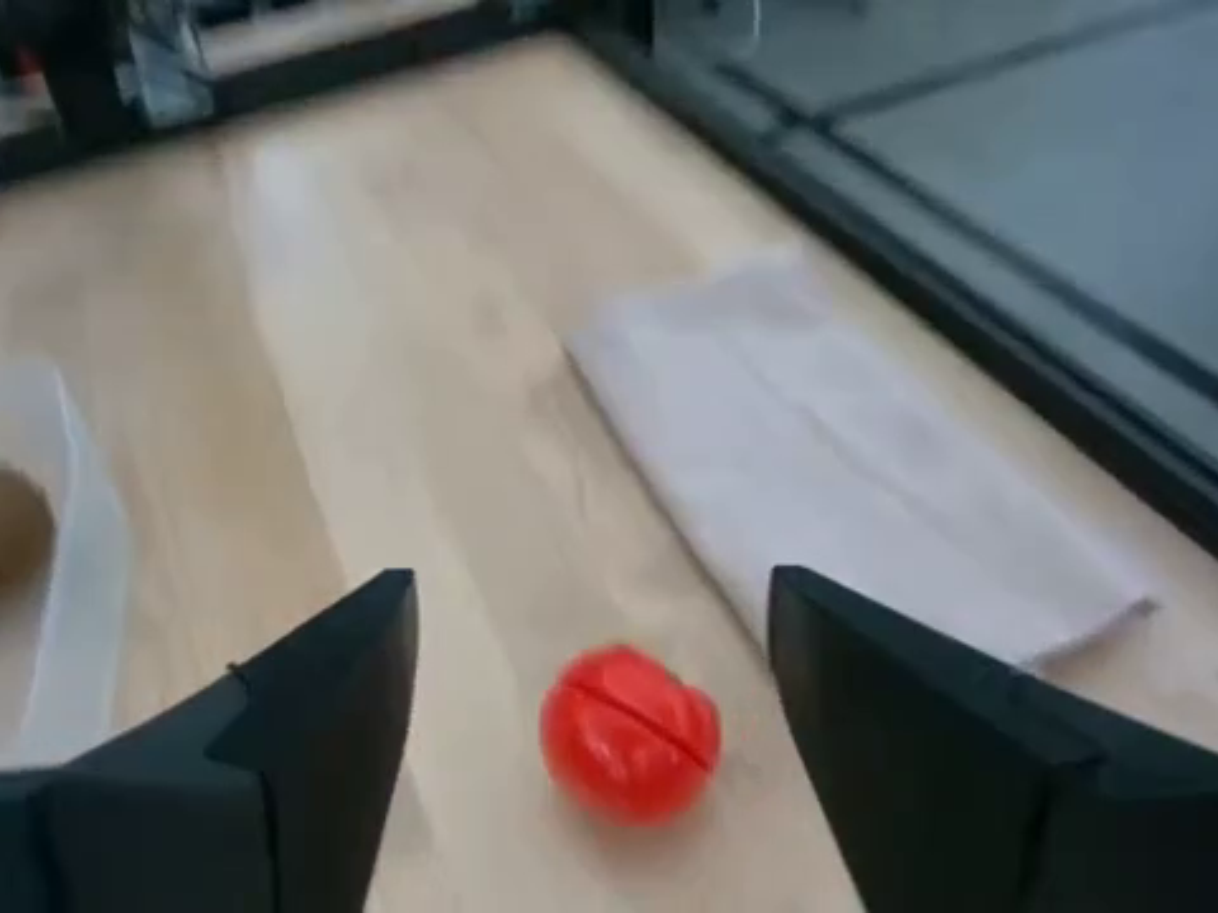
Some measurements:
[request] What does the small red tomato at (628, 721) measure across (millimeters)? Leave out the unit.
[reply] 51
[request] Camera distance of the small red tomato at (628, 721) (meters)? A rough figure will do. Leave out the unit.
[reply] 0.23
